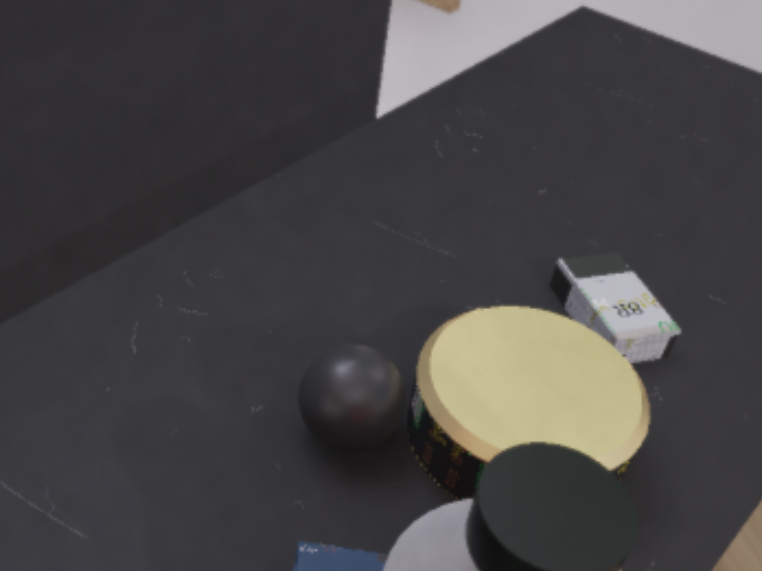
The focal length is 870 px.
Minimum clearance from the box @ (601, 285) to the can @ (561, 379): 0.020m
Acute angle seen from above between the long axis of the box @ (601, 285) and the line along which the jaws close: 74 deg
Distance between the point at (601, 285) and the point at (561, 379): 0.086m
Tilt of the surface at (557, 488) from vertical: 90 deg
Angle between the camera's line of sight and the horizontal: 40 deg
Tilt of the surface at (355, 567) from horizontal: 0 deg
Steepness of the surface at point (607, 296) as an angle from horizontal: 0 deg
